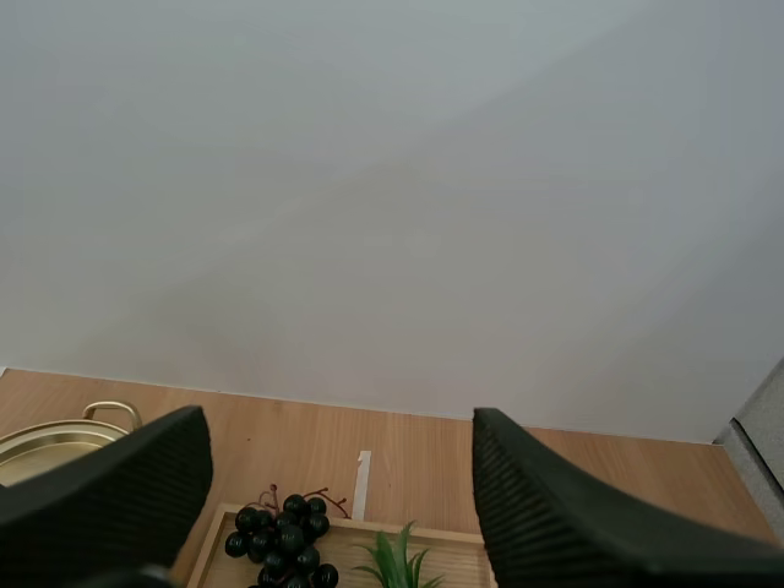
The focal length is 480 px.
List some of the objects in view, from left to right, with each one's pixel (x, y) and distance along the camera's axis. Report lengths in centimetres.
1. black grape bunch: [283, 540], 37.7 cm
2. white tape strip: [358, 512], 47.0 cm
3. wooden tray: [463, 561], 43.3 cm

